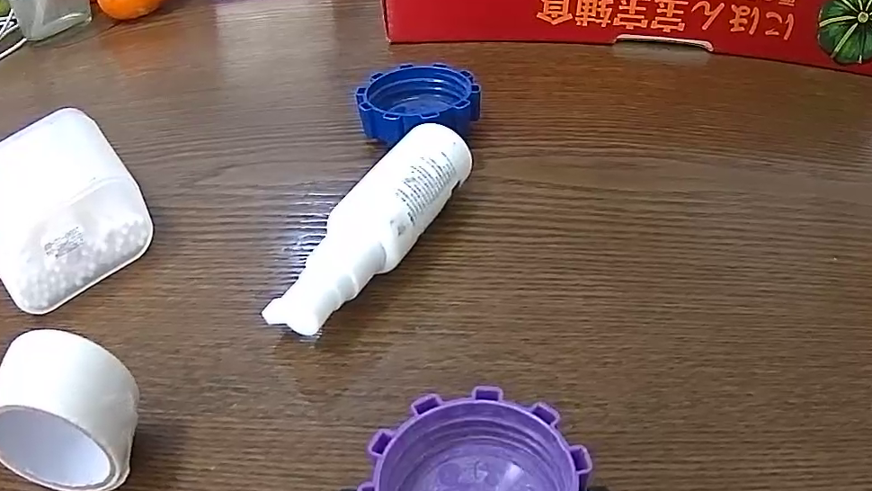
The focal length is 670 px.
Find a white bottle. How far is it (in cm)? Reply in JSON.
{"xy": [382, 227], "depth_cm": 21.4}
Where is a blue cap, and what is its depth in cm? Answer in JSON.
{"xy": [421, 103], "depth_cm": 29.2}
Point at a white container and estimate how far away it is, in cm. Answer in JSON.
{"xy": [57, 210], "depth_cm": 21.0}
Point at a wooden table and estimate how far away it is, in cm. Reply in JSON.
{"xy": [661, 283], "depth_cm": 23.0}
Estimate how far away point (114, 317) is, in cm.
22.1
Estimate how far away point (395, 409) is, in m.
0.20
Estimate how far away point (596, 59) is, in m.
0.35
